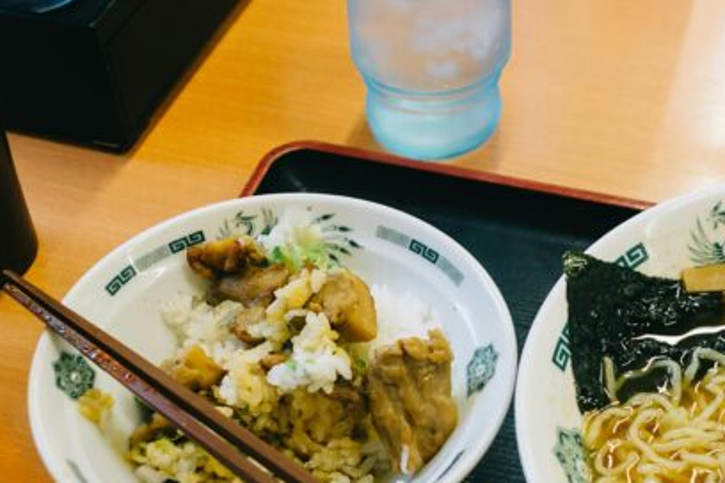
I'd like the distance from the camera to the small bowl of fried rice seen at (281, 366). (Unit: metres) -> 0.522 m
